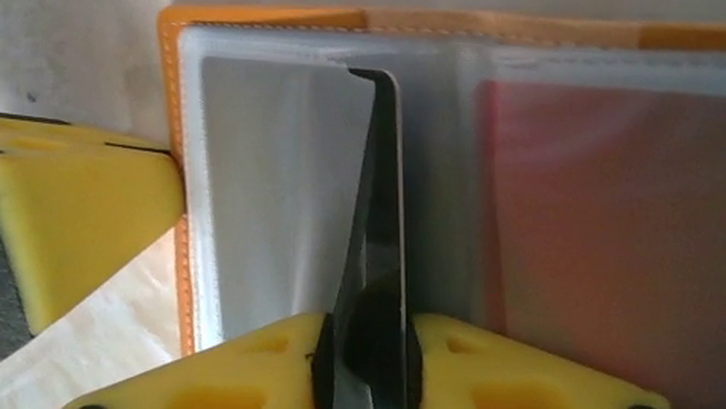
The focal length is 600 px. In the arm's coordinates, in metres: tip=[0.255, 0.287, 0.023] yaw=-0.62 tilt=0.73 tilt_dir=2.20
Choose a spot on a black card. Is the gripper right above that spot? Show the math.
Black card: at (382, 203)
Spot straight below the gripper: (370, 343)
Offset right in the image ~ 0.001 m
Offset up in the image ~ 0.023 m
Image right, in the arm's axes = (cos(yaw), sin(yaw)) = (cos(-0.62), sin(-0.62)) = (0.814, -0.581)
Image up, in the arm's axes = (-sin(yaw), cos(yaw)) = (0.581, 0.814)
Move = offset right * image right + offset up * image up = 0.001 * (0.814, -0.581) + 0.023 * (0.581, 0.814) = (0.014, 0.018) m
Goal = tip + move = (0.255, 0.287) + (0.014, 0.018) = (0.269, 0.305) m
Distance to move = sqrt(0.014**2 + 0.018**2) = 0.023 m
Lined up (within 0.02 m)? 0.023 >= 0.02, so no
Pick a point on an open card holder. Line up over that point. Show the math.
Open card holder: at (261, 157)
Spot straight below the gripper: (370, 343)
Offset right in the image ~ -0.035 m
Offset up in the image ~ 0.021 m
Image right, in the arm's axes = (cos(yaw), sin(yaw)) = (cos(-0.62), sin(-0.62)) = (0.814, -0.581)
Image up, in the arm's axes = (-sin(yaw), cos(yaw)) = (0.581, 0.814)
Move = offset right * image right + offset up * image up = -0.035 * (0.814, -0.581) + 0.021 * (0.581, 0.814) = (-0.016, 0.037) m
Goal = tip + move = (0.255, 0.287) + (-0.016, 0.037) = (0.239, 0.324) m
Distance to move = sqrt((-0.016)**2 + 0.037**2) = 0.040 m
Lined up before moving (within 0.02 m)? 0.040 >= 0.02, so no
